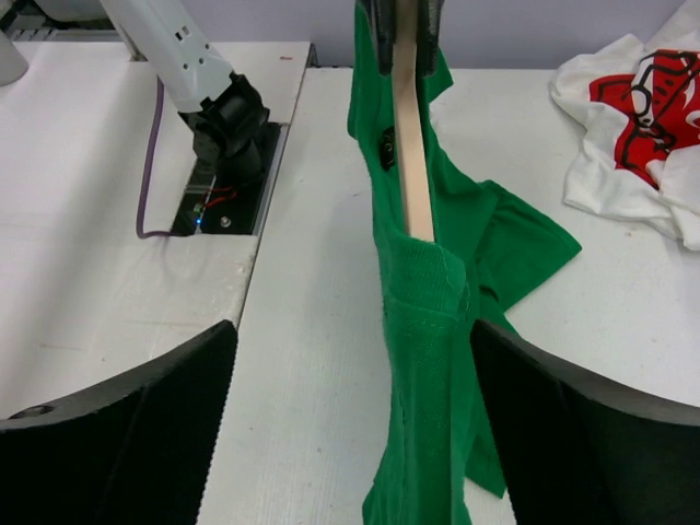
> Checking: how far is the point at (x=325, y=185) from my camera right now in m? Reply in plain English.
Estimated at 0.594m.
> Checking: how far is the point at (x=287, y=408) from my camera right now in m? Reply in plain English.
Estimated at 0.452m.
> Checking: how far is the point at (x=139, y=346) from my camera right now in m? Reply in plain English.
Estimated at 0.494m.
> Checking: how far is the point at (x=475, y=445) from my camera right now in m? Reply in plain English.
Estimated at 0.420m.
